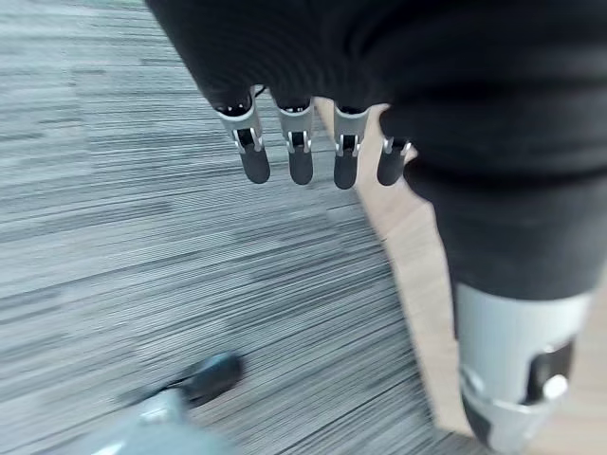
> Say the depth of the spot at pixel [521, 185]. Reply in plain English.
It's about 5.3 cm away.
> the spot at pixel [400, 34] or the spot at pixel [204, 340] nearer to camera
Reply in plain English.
Pretty sure it's the spot at pixel [400, 34].
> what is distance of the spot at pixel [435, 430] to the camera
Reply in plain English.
It's about 65.6 cm away.
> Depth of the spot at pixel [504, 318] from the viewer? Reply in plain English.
It's about 6.8 cm away.
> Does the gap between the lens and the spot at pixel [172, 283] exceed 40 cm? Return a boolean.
true
